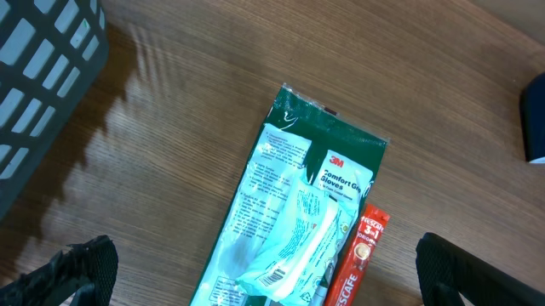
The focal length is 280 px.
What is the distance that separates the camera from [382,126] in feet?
1.096

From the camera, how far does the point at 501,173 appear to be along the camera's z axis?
360 mm

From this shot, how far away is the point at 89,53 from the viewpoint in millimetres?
233

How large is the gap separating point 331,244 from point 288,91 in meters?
0.163

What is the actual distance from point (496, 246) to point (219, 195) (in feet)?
1.144

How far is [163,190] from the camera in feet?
0.900

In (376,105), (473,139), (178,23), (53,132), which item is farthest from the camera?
(473,139)

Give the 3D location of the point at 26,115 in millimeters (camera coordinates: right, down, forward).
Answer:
(-172, -27, 191)

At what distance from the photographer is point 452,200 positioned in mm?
339

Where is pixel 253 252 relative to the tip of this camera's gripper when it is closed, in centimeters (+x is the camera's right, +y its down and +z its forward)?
(-1.8, 6.2, 17.3)

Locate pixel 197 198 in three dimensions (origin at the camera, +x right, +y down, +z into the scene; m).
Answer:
(-0.077, 0.045, 0.280)

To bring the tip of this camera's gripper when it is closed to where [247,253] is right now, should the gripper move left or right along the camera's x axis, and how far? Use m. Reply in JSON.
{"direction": "left", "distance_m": 0.024}

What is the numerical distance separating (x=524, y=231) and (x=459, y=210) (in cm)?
10.2

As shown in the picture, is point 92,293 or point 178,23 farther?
point 178,23

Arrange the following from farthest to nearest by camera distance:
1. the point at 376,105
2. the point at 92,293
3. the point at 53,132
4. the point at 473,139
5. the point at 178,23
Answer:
the point at 473,139, the point at 376,105, the point at 178,23, the point at 53,132, the point at 92,293

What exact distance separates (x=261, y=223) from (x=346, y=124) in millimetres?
142

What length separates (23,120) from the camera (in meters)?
0.191

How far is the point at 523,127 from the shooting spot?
0.377 meters

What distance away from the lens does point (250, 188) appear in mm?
277

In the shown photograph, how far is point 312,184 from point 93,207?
0.215m

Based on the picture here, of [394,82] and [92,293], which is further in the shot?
[394,82]

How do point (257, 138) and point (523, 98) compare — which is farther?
point (523, 98)

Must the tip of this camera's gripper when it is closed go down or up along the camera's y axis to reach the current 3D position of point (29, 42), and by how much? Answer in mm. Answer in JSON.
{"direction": "up", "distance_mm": 101}

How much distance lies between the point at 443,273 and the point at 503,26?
477 millimetres

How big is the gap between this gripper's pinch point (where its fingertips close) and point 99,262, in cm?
5.2

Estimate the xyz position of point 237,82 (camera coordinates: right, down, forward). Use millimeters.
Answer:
(-40, -80, 305)

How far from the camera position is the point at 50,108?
216 millimetres
